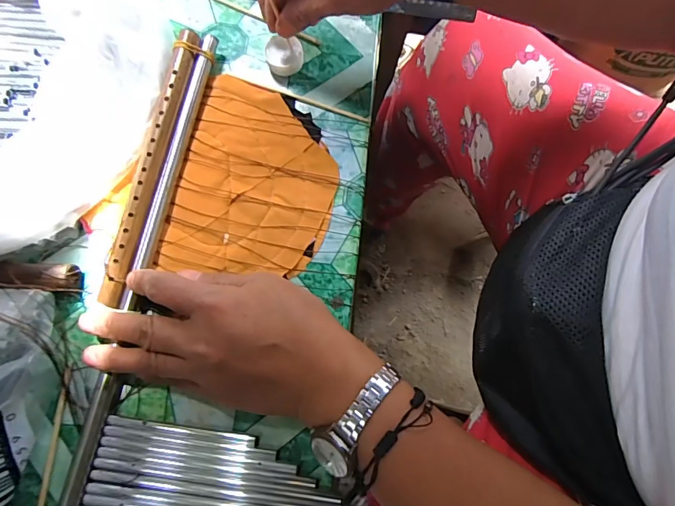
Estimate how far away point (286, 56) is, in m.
0.326
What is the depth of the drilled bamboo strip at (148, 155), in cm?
30.1
